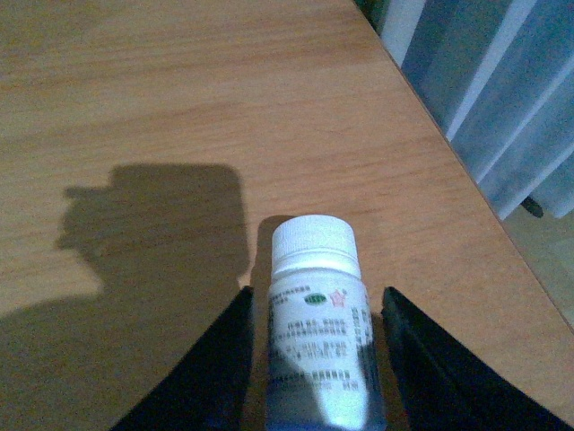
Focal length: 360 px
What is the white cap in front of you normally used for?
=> It is used to close a container and keep its contents inside.
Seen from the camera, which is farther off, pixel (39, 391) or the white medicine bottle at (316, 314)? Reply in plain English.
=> Pixel (39, 391) is further.
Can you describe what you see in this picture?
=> A small white-capped bottle or tube is between two dark, blurry gripper fingers above a brown wooden surface, with a pale blue-grey piece of fabric in the top right corner.
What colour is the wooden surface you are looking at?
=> Brown
